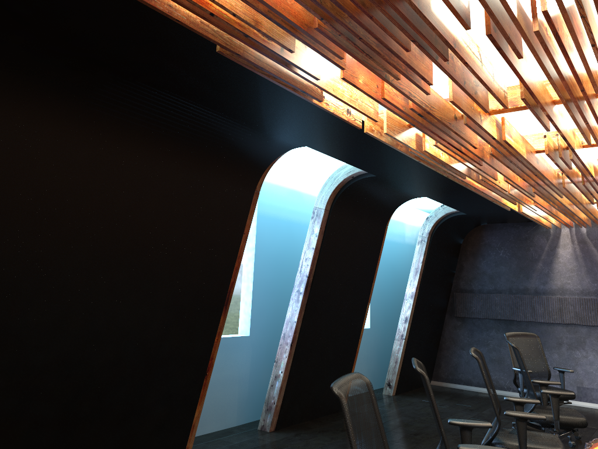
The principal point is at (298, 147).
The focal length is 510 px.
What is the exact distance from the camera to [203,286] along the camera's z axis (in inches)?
196

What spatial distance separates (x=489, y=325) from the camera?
9.60 metres

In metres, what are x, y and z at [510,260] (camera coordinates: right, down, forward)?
(3.99, 2.12, 9.65)

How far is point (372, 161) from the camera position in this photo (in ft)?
18.3

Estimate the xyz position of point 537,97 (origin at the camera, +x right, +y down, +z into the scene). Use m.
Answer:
(1.55, -0.33, 3.34)

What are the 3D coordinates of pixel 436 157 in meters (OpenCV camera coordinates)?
(1.30, 0.09, 4.84)

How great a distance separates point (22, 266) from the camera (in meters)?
3.62

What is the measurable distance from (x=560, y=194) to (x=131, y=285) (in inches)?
203

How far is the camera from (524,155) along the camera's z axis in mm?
4699

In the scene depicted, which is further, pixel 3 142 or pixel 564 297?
pixel 564 297

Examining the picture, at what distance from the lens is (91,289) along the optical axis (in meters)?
4.05

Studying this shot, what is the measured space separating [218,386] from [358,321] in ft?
7.30

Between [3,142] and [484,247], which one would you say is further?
[484,247]

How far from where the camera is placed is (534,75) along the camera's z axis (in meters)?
3.33

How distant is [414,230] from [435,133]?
7.75 metres

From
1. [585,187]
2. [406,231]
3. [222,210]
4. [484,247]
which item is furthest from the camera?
[406,231]

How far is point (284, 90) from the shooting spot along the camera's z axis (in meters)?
3.73

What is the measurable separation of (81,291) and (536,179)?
475 cm

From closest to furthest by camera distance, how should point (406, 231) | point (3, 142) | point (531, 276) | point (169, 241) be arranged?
1. point (3, 142)
2. point (169, 241)
3. point (531, 276)
4. point (406, 231)

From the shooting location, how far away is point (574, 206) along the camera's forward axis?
7712mm

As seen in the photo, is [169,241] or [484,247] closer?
[169,241]

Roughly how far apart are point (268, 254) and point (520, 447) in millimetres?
4067

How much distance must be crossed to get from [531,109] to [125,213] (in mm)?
3201
